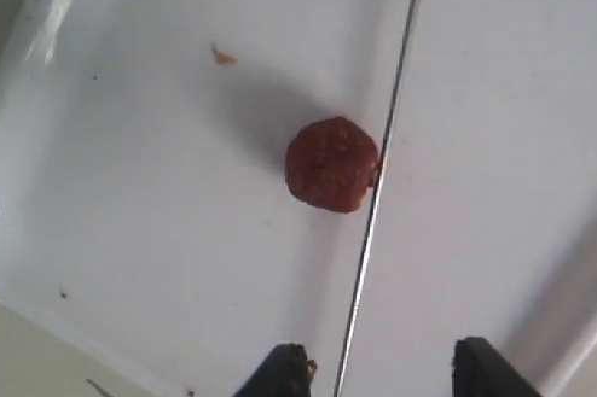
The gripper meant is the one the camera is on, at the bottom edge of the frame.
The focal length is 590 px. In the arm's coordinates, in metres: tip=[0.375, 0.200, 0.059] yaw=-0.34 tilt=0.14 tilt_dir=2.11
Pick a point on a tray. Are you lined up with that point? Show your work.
Tray: at (579, 107)
Going straight down, the gripper lands at: (398, 269)
Gap right in the picture ≈ 0.050 m
Gap up in the picture ≈ 0.051 m
Picture right, in the arm's axes = (cos(yaw), sin(yaw)) = (cos(-0.34), sin(-0.34)) = (0.943, -0.333)
Picture up, in the arm's axes = (-sin(yaw), cos(yaw)) = (0.333, 0.943)
Move = gap right * picture right + gap up * picture up = 0.050 * (0.943, -0.333) + 0.051 * (0.333, 0.943) = (0.064, 0.031) m
New position = tip + move = (0.375, 0.200) + (0.064, 0.031) = (0.439, 0.231) m
Distance to move = sqrt(0.064^2 + 0.031^2) = 0.071 m
Lined up (within 0.02 m)? 0.071 >= 0.02, so no
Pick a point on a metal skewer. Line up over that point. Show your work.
Metal skewer: at (364, 261)
Going straight down, the gripper lands at: (398, 269)
Gap right in the picture ≈ -0.011 m
Gap up in the picture ≈ 0.001 m
Picture right, in the arm's axes = (cos(yaw), sin(yaw)) = (cos(-0.34), sin(-0.34)) = (0.943, -0.333)
Picture up, in the arm's axes = (-sin(yaw), cos(yaw)) = (0.333, 0.943)
Move = gap right * picture right + gap up * picture up = -0.011 * (0.943, -0.333) + 0.001 * (0.333, 0.943) = (-0.010, 0.005) m
New position = tip + move = (0.375, 0.200) + (-0.010, 0.005) = (0.365, 0.205) m
Distance to move = sqrt((-0.010)^2 + 0.005^2) = 0.011 m
Lined up before the move (within 0.02 m)? 0.011 < 0.02, so yes
